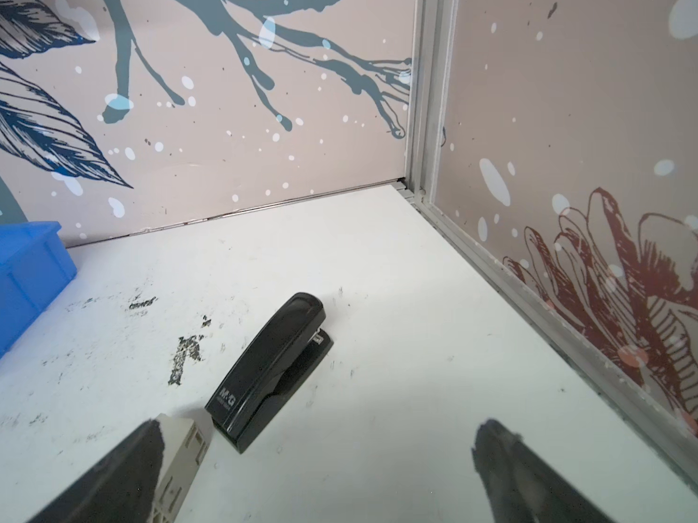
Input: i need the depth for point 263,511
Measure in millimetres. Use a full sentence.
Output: Point 263,511 lies at roughly 177 mm from the camera.
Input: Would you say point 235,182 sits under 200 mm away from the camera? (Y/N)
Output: N.
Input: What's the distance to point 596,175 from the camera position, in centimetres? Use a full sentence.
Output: The camera is separated from point 596,175 by 28.0 cm.
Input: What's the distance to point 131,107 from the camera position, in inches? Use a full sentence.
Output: The estimated depth of point 131,107 from the camera is 14.7 in.
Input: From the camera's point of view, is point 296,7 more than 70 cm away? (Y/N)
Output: N.
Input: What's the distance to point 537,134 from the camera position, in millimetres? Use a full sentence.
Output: Seen from the camera, point 537,134 lies at a depth of 322 mm.
